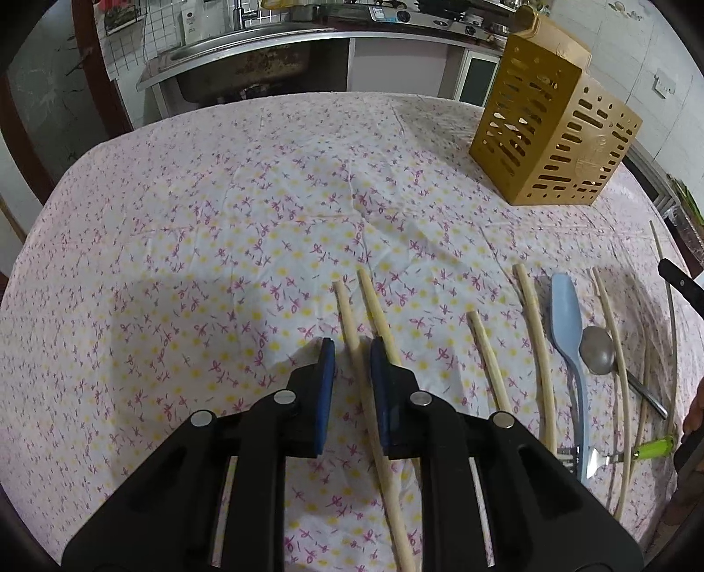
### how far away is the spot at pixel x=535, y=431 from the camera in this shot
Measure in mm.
104 mm

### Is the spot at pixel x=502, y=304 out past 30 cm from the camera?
No

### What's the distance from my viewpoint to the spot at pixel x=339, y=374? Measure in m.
0.120 m

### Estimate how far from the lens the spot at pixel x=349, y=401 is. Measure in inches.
4.5 in

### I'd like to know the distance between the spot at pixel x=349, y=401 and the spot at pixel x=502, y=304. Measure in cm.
10.1 cm

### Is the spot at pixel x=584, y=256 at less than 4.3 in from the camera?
No

